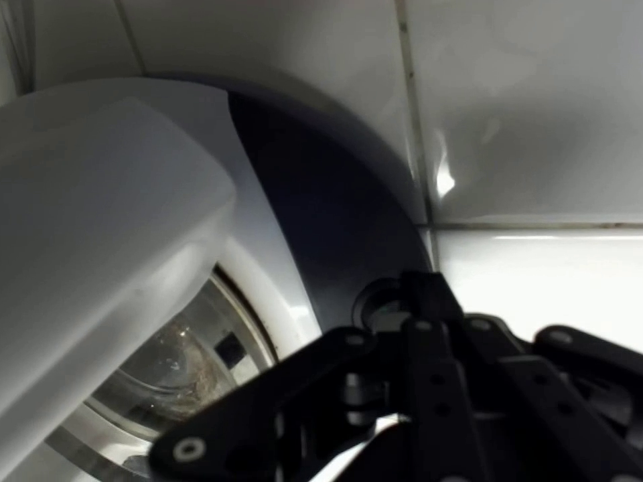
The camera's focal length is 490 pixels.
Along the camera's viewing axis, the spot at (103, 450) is 0.245 metres out.
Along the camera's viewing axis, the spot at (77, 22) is 0.208 metres out.
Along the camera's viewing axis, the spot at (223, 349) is 0.181 metres out.
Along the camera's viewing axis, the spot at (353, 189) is 0.170 metres out.
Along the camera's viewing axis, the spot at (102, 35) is 0.206 metres out.
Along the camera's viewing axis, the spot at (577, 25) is 0.134 metres out.
